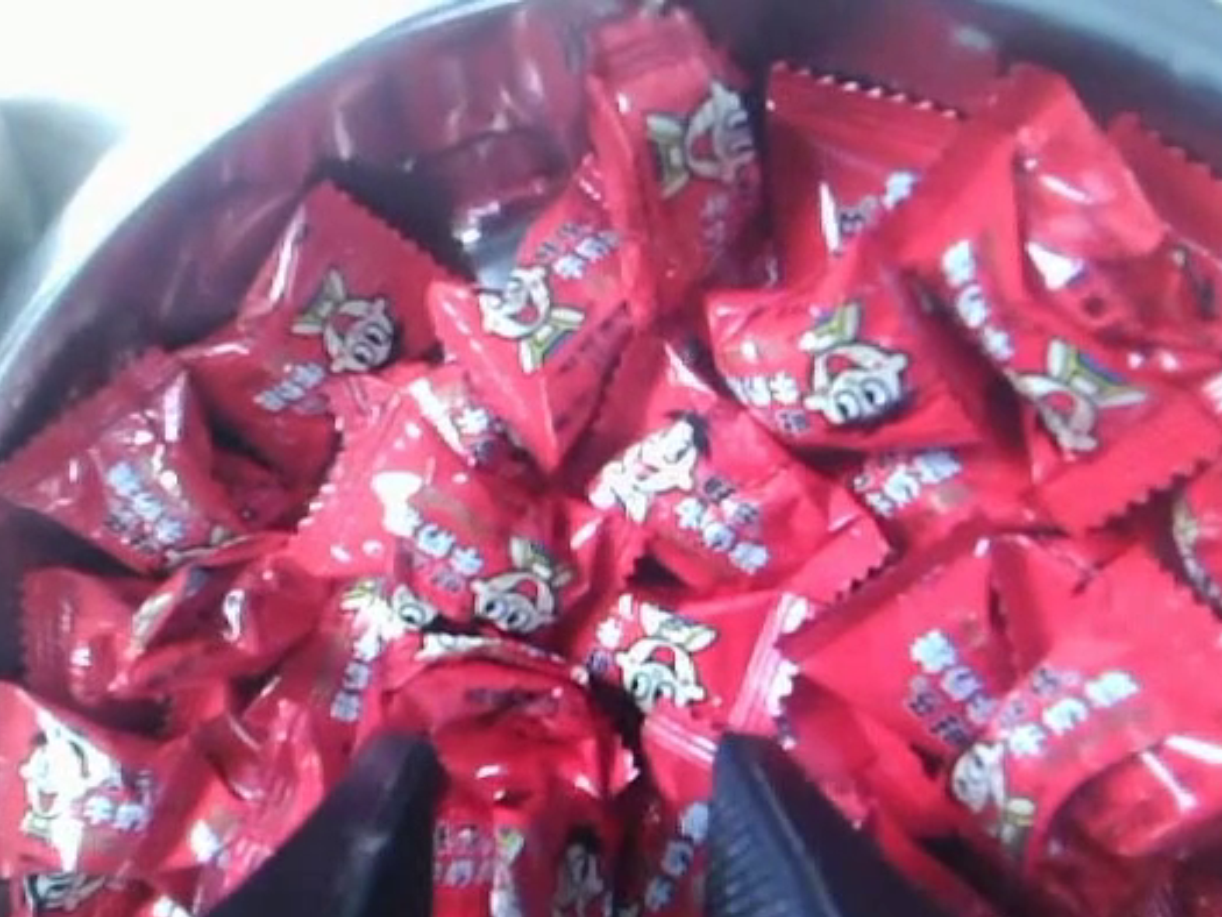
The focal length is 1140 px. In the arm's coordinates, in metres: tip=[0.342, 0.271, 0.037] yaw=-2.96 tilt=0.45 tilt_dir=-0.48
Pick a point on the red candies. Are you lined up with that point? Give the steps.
Red candies: at (538, 569)
Going straight down, the gripper lands at: (641, 748)
Offset right in the image: about -0.014 m
Offset up in the image: about 0.023 m
Image right, in the arm's axes = (cos(yaw), sin(yaw)) = (cos(-2.96), sin(-2.96)) = (-0.984, -0.181)
Image up, in the arm's axes = (-sin(yaw), cos(yaw)) = (0.181, -0.984)
Move = offset right * image right + offset up * image up = -0.014 * (-0.984, -0.181) + 0.023 * (0.181, -0.984) = (0.018, -0.020) m
New position = tip + move = (0.342, 0.271) + (0.018, -0.020) = (0.360, 0.251) m
Distance to move = sqrt(0.018^2 + (-0.020)^2) = 0.027 m
Lined up (within 0.02 m)? 0.027 >= 0.02, so no
